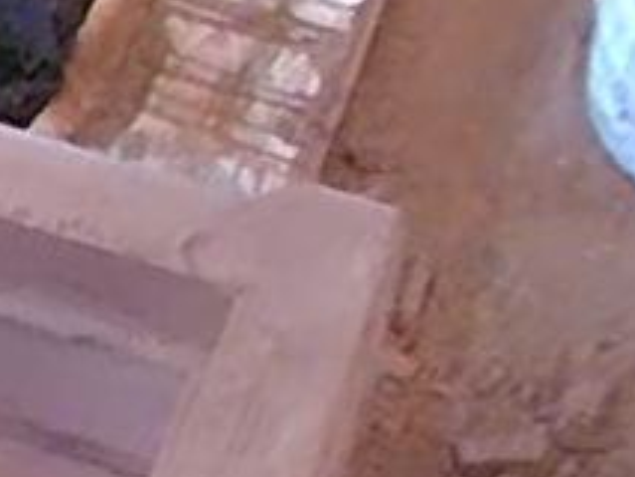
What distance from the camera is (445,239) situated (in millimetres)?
876

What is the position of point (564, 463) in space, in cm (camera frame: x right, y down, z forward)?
(11.0, 10.0, 78.8)

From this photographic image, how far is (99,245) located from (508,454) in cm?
33.8

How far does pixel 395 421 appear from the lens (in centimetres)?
79.6

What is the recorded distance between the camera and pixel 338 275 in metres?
0.495

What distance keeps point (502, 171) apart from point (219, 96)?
6.34 inches

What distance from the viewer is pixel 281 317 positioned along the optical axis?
49.4cm

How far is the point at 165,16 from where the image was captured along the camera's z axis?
862mm

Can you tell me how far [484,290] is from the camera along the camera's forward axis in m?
0.853

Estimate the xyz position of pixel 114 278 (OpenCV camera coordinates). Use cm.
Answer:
(-5.9, 1.2, 50.5)

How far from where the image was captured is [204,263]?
19.42 inches

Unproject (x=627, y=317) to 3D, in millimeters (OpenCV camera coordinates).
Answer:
(148, 37, 843)

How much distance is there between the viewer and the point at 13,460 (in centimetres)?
62.6

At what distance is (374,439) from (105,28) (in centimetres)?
24.6

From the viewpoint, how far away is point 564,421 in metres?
0.803

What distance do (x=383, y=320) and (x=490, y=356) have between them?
0.053 m
